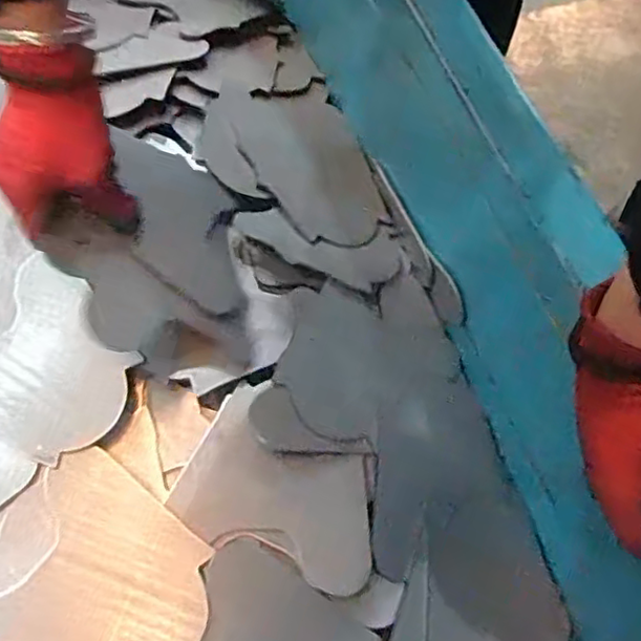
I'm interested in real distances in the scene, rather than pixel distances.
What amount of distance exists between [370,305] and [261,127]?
8.03 inches

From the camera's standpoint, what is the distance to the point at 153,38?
651 mm

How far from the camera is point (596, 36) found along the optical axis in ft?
2.790

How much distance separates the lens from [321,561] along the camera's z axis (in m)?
0.452

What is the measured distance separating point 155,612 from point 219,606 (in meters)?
0.039

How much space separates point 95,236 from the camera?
44.7 centimetres

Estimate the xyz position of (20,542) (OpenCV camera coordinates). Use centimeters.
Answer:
(-19.0, 14.1, 43.1)

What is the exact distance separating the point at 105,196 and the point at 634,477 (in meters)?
0.352

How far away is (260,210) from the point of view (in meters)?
0.548

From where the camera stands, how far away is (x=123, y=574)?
431 millimetres

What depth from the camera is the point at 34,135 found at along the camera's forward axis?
414 millimetres

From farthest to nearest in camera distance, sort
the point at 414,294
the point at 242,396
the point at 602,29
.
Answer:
the point at 602,29 > the point at 414,294 > the point at 242,396

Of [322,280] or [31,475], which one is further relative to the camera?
[322,280]

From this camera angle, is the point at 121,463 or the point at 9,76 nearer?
the point at 9,76

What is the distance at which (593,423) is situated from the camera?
31.1 cm

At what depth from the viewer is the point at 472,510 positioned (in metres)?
0.490

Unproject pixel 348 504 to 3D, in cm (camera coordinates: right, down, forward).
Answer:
(2.0, 12.8, 47.1)

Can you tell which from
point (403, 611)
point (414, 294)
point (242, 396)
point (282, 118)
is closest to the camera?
point (403, 611)

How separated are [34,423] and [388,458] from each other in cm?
24.9

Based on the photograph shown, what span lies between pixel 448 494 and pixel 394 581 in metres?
0.075

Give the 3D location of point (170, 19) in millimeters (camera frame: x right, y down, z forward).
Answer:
(-149, -300, 681)

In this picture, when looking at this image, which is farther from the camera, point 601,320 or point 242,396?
point 242,396

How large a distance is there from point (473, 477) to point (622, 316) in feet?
0.760
